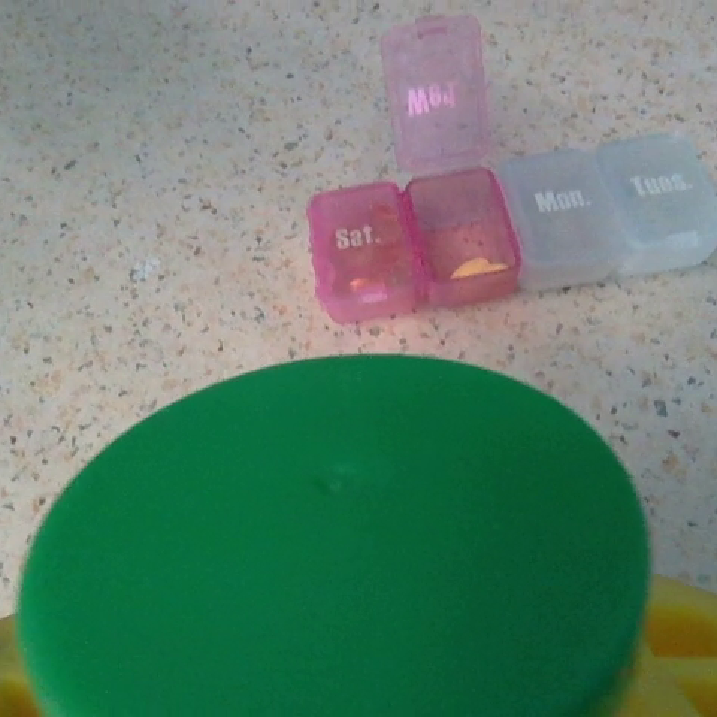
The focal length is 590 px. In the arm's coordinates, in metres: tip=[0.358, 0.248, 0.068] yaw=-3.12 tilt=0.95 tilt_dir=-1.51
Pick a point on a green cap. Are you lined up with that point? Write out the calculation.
Green cap: at (345, 537)
Where the gripper would land if lowered vertically: (384, 581)
Gap right in the picture ≈ -0.001 m
Gap up in the picture ≈ -0.001 m
Picture right, in the arm's axes = (cos(yaw), sin(yaw)) = (cos(-3.12), sin(-3.12)) = (-1.000, -0.022)
Picture up, in the arm's axes = (-sin(yaw), cos(yaw)) = (0.022, -1.000)
Move = gap right · picture right + gap up · picture up = -0.001 · (-1.000, -0.022) + (-0.001) · (0.022, -1.000) = (0.001, 0.001) m
New position = tip + move = (0.358, 0.248) + (0.001, 0.001) = (0.359, 0.249) m
Length of the move = √(0.001² + 0.001²) = 0.001 m
Lined up (within 0.02 m)? 0.001 < 0.02, so yes
